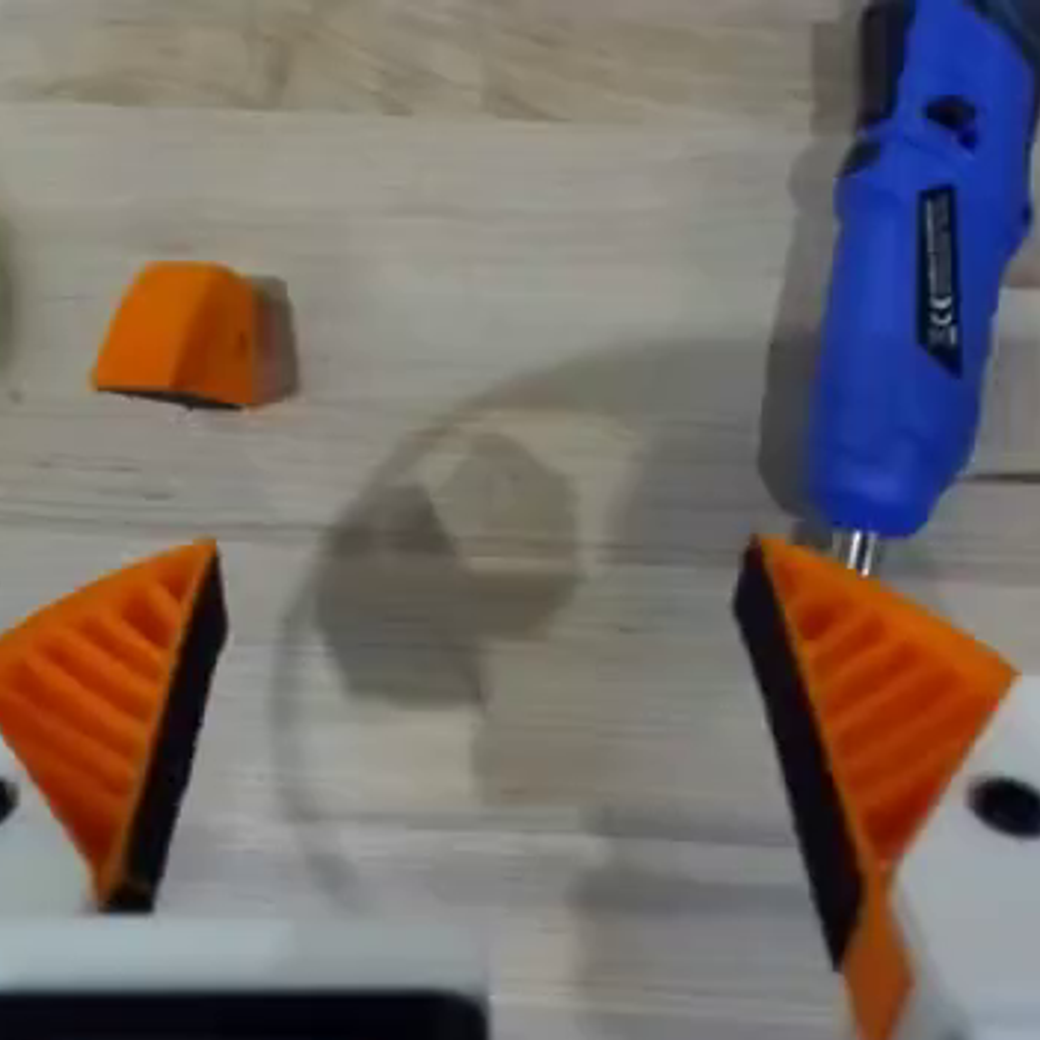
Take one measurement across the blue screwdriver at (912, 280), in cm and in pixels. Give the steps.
True span ≈ 4.4 cm
Opposite edges: (834, 270), (999, 292)
Span in pixels = √((999 - 834)² + (292 - 270)²) = 166 px
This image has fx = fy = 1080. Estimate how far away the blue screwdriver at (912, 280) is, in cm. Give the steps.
Distance from the camera = focal length × true span / span in pixels = 1080 × 4.4 / 166 = 28.6 cm
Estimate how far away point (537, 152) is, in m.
0.339
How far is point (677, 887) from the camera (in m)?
0.349
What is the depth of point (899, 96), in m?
0.302
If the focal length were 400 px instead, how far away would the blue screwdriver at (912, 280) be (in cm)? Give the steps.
Distance from the camera = focal length × true span / span in pixels = 400 × 4.4 / 166 = 10.6 cm
